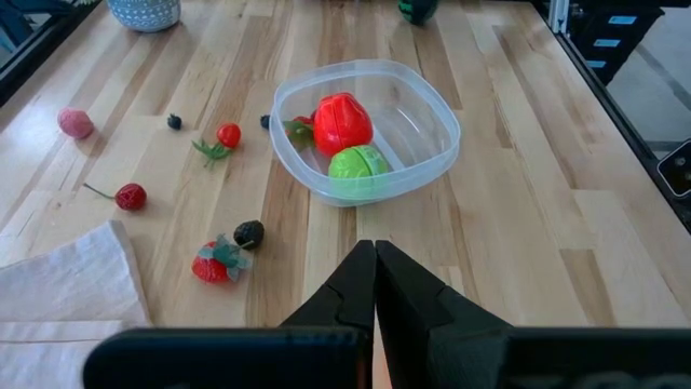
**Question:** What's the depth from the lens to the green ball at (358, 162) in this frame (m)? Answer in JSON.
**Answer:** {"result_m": 0.302}

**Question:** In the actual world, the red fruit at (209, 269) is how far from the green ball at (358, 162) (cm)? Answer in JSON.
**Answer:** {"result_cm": 14.9}

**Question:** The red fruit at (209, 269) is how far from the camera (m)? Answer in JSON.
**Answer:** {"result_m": 0.274}

